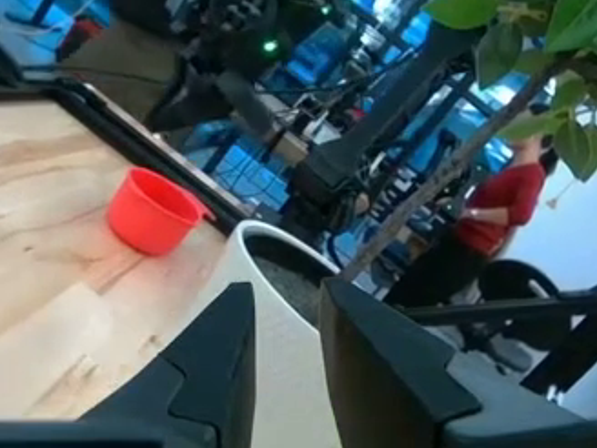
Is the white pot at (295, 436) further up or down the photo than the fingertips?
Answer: down
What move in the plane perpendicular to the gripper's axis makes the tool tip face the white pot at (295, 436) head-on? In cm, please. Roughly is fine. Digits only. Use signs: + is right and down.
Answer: (+2, +16)
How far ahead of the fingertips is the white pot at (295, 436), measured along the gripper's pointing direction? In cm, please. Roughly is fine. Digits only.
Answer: 15
